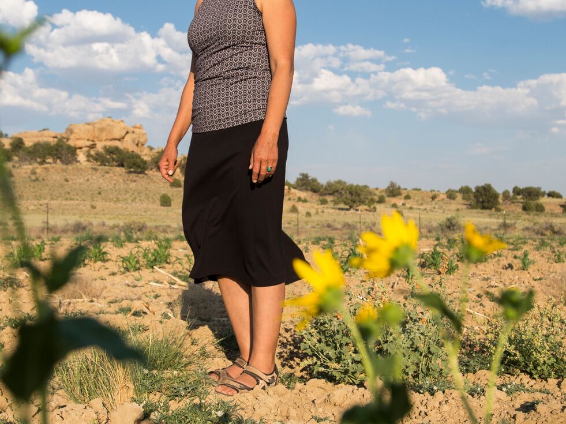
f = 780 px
Let me know the length of the clump of dry grass at (125, 374). Answer in m.
around 0.47 m
Planning a pinch grasp: is the black skirt narrower than the 0.2 m finger gap? Answer yes or no.
no
Let me know the length of the black skirt. Answer in m.
around 0.52 m
